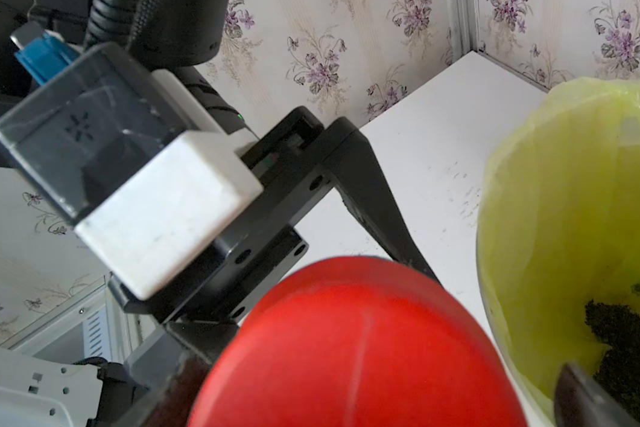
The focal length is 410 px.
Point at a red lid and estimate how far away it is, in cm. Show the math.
Position in the image: (359, 412)
Edges: (202, 388), (513, 388)
Span in the image = 513 − 202 = 311 px
True span ≈ 5.9 cm
Distance = focal length × true span / span in the image = 410 × 5.9 / 311 = 7.8 cm
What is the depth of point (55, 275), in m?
0.67
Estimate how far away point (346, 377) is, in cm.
7.4
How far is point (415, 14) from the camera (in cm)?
80.0
